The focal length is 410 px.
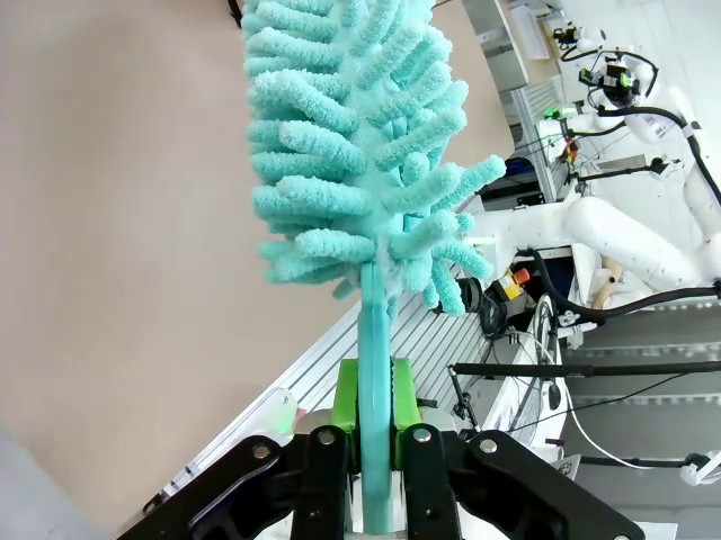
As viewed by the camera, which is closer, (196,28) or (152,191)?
(152,191)

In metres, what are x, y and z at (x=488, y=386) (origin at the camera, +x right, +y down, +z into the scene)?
(0.331, 0.286, 1.001)

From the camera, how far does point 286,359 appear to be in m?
0.439

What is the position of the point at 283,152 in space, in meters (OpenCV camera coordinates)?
(-0.024, -0.038, 0.120)

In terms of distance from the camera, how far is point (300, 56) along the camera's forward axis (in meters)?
0.115

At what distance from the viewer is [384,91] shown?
0.381 feet

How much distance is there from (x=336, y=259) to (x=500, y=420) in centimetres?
98.6

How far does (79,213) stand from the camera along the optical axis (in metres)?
0.281

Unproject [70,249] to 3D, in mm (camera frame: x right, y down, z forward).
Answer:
(-237, -22, 274)

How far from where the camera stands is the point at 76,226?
279 millimetres

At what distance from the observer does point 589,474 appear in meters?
2.284

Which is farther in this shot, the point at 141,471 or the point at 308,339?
the point at 308,339

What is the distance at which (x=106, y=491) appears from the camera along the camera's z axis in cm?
27.1

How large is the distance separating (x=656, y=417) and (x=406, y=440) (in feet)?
10.960

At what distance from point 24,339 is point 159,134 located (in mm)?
221

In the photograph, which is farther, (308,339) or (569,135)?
(569,135)

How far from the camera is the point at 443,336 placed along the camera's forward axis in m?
0.951

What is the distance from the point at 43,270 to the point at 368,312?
28.9 centimetres

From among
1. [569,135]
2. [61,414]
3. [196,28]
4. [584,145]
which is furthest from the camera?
[584,145]

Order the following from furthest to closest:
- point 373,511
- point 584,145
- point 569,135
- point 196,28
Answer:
point 584,145 → point 569,135 → point 196,28 → point 373,511

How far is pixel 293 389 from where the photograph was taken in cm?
60.7

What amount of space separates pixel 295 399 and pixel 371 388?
529mm

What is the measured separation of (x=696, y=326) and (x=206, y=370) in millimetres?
4217
